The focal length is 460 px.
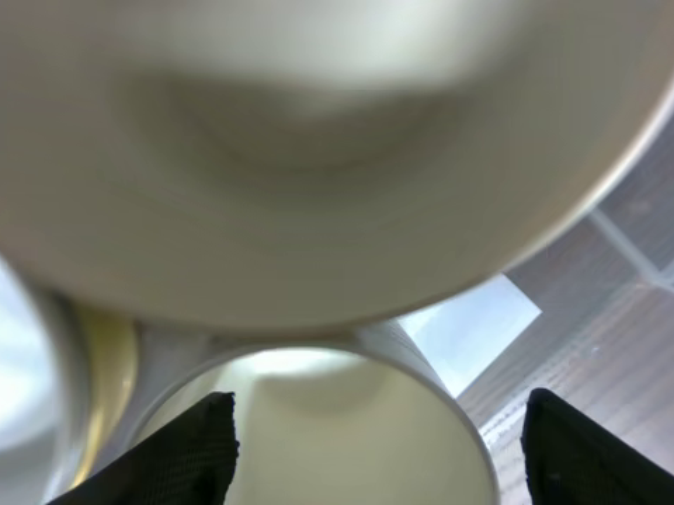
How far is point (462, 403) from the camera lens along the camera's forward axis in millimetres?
181

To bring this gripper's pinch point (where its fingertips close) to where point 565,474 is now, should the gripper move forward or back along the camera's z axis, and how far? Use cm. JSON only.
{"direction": "back", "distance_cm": 2.2}

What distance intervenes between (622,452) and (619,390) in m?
0.139

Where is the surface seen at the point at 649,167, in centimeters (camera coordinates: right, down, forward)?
(12.5, -3.4, 17.2)

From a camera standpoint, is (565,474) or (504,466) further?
(504,466)

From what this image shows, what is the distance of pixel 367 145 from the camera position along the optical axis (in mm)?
160

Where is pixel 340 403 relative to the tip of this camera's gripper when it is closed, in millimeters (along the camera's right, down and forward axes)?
(-4, 25, 82)

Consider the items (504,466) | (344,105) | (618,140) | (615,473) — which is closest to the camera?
(615,473)

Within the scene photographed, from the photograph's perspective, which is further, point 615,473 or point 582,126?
point 582,126

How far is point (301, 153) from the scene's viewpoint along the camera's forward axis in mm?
163

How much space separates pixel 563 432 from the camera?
0.240 ft

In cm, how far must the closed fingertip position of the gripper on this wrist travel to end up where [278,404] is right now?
9.0

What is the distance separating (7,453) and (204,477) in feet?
0.441

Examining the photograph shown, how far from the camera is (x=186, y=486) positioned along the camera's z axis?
0.075 meters

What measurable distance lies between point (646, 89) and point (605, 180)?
0.071 feet

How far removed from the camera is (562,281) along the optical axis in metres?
0.176

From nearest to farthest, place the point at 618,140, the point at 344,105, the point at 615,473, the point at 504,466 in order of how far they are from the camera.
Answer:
the point at 615,473 → the point at 618,140 → the point at 344,105 → the point at 504,466

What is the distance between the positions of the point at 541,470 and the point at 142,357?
0.496ft

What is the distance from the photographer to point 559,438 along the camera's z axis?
7.4 cm

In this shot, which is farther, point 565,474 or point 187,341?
point 187,341

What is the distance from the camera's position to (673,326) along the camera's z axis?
174 millimetres

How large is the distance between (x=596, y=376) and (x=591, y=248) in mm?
52

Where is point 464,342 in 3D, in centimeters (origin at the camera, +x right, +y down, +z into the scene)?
(5.1, 3.6, 18.0)

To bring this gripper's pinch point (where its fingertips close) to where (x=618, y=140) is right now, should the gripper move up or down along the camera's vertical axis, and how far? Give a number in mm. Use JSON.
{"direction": "up", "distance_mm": 57}

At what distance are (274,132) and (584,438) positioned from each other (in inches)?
5.25

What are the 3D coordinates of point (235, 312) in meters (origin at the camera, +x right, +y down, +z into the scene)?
(-0.022, 0.013, 0.101)

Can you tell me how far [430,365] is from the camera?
181 millimetres
